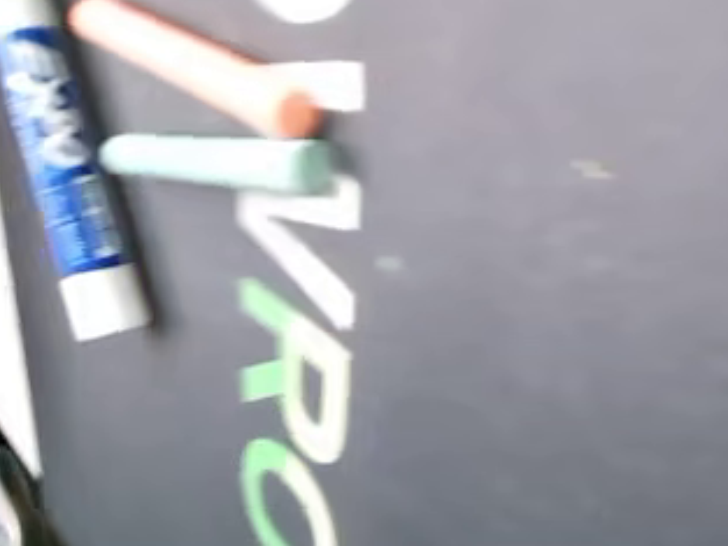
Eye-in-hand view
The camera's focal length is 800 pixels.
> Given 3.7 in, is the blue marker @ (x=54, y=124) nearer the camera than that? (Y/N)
N.
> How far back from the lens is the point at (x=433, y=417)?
Estimated at 13.9 cm.
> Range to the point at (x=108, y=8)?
The point at (x=108, y=8) sits about 18.8 cm away.
